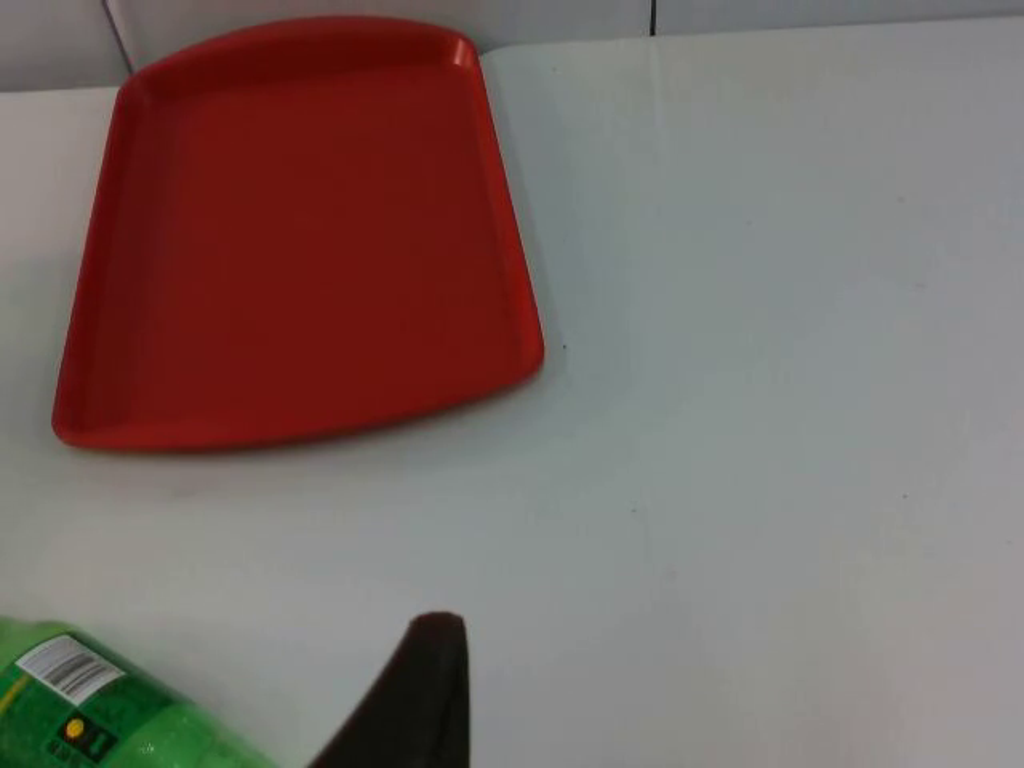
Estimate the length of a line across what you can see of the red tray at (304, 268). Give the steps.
True span ≈ 25.5 cm
Edge pixels: (83, 262), (507, 197)
Span in the image = √((507 - 83)² + (262 - 197)²) = 429 px
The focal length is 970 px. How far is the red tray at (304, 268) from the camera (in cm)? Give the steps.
Depth = focal length · true span / span in the image = 970 · 25.5 / 429 = 57.7 cm
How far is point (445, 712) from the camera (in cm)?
9.0
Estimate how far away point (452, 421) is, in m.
0.499
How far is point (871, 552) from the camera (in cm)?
43.5
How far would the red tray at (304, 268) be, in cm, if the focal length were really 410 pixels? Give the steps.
Depth = focal length · true span / span in the image = 410 · 25.5 / 429 = 24.4 cm
